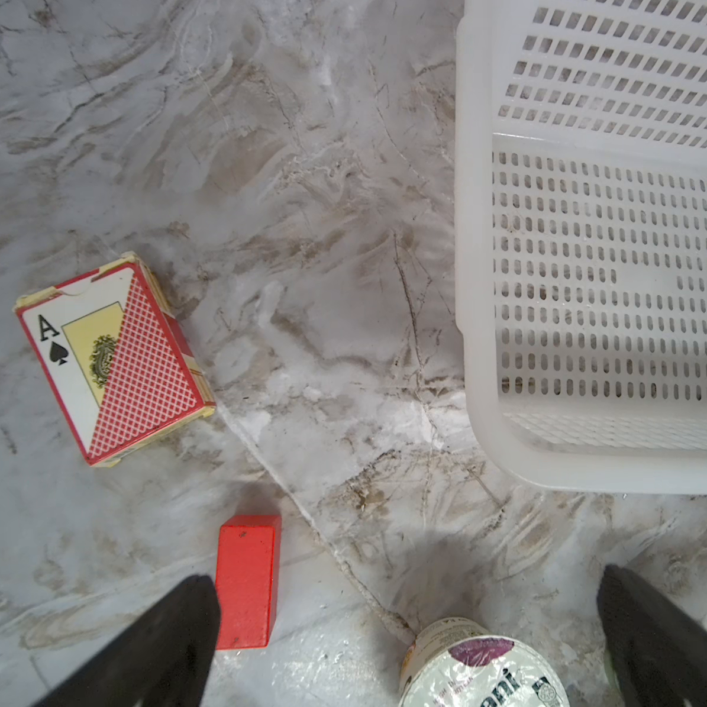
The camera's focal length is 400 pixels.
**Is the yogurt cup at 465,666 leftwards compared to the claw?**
No

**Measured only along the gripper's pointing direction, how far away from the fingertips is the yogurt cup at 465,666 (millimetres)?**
47

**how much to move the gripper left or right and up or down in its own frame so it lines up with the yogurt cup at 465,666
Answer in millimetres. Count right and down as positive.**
26, 120

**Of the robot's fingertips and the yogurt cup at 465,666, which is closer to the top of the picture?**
The robot's fingertips

